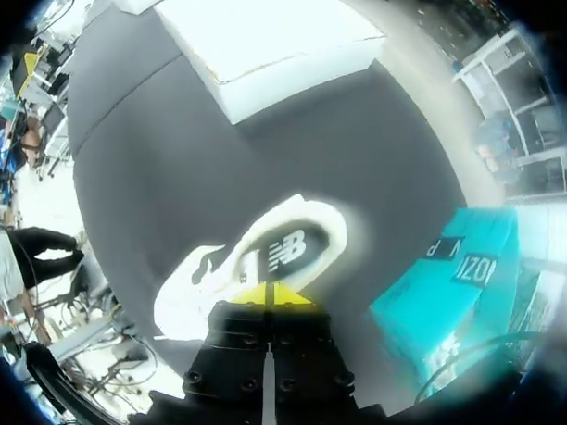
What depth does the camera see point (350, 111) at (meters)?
0.278 m
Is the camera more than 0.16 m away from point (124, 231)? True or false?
True
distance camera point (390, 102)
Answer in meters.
0.284 m
